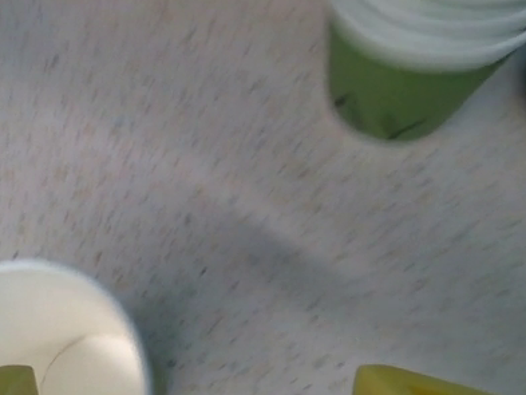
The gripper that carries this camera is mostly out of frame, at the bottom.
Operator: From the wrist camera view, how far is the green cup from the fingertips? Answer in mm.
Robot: Approx. 176mm
